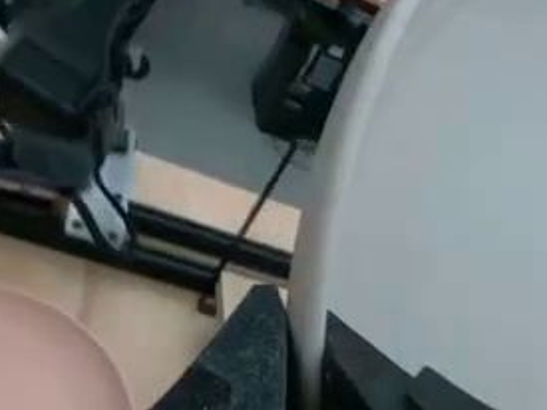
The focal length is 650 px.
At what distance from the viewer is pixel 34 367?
41.3 cm

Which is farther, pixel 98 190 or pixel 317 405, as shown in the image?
pixel 98 190

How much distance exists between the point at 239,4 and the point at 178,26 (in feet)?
2.767

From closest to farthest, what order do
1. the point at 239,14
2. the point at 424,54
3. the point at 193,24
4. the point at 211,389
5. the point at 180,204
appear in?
the point at 211,389 < the point at 424,54 < the point at 180,204 < the point at 193,24 < the point at 239,14

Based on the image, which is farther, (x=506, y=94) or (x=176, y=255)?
(x=176, y=255)

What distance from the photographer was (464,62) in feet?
0.451

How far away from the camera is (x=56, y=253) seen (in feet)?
1.640

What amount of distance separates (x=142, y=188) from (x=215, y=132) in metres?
1.956

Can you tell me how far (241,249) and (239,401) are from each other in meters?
0.522

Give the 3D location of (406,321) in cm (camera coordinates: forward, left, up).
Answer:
(13.3, -2.6, -2.3)

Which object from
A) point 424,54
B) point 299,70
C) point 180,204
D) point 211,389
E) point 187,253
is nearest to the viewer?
point 211,389

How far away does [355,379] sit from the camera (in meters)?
0.073

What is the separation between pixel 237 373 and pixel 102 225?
46.2 cm

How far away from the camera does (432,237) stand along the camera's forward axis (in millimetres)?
137

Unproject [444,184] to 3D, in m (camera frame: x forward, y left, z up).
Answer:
(0.138, -0.035, 0.004)

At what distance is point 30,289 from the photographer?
0.461 metres

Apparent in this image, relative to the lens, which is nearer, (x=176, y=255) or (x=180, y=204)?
(x=176, y=255)

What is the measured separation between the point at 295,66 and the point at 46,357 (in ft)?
7.875

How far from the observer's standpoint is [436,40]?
13.1cm

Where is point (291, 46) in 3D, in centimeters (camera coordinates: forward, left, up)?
(281.1, -7.0, 68.5)

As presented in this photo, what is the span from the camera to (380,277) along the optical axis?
0.128 meters

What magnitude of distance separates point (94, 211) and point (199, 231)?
0.332 ft

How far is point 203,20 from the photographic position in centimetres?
345.6
